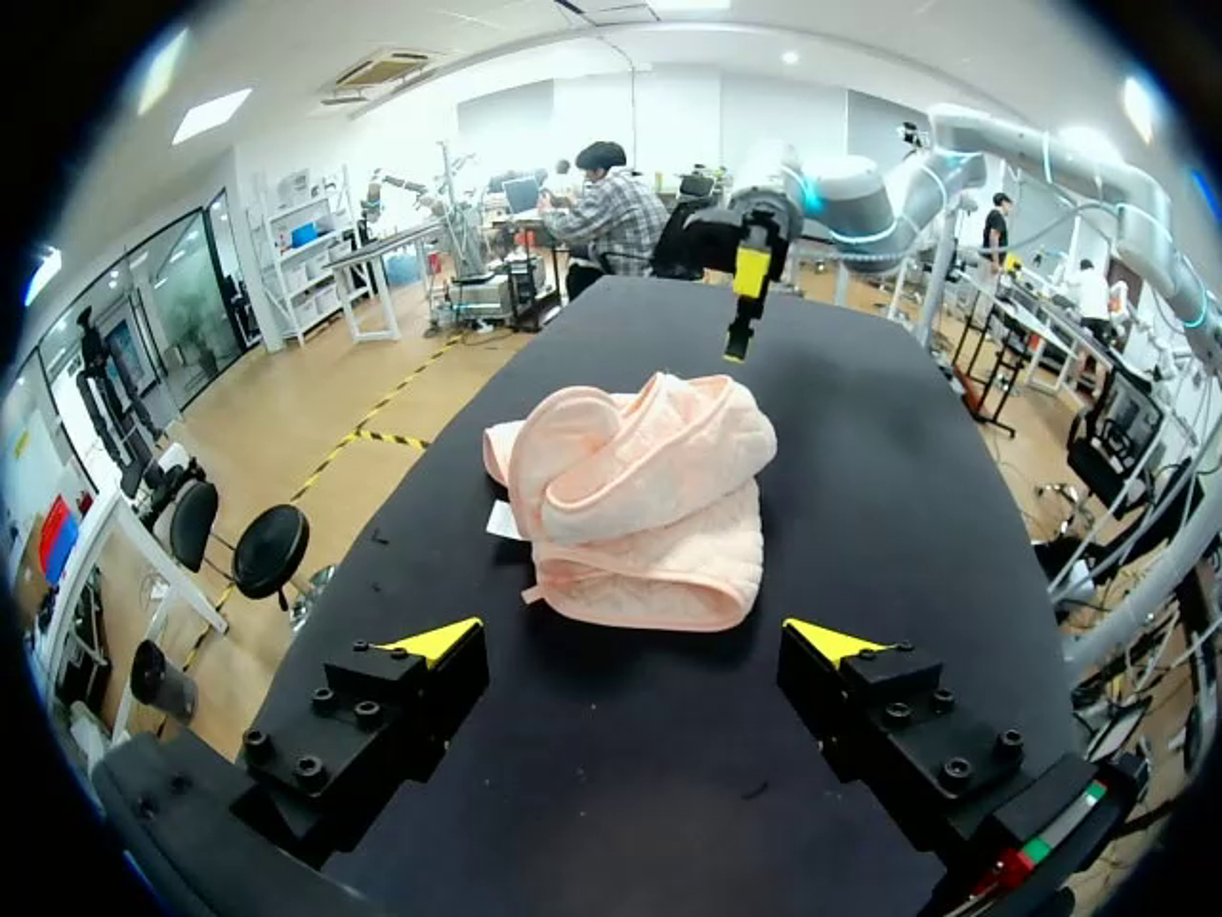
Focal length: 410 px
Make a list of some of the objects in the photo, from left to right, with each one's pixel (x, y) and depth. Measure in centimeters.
white table: [367, 260], 199.7 cm
blue storage bin: [401, 270], 354.2 cm
computer monitor: [522, 193], 182.1 cm
pink towel: [642, 509], 23.9 cm
black office chair: [673, 258], 180.9 cm

